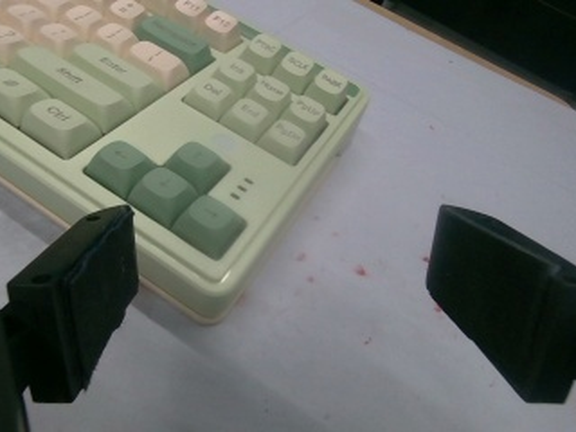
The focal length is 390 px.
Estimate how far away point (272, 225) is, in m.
0.142
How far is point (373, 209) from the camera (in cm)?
19.9
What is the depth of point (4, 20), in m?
0.170
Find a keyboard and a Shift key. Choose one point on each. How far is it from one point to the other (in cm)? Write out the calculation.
Keyboard: pixel (139, 103), depth ~ 16.0 cm
Shift key: pixel (49, 71), depth ~ 15.2 cm
Gap across the image ~ 3.5 cm
Depth gap = 16.0 - 15.2 = 0.8 cm
Total distance = sqrt(gap across the image**2 + depth gap**2) = sqrt(3.5**2 + 0.8**2) = 3.6 cm
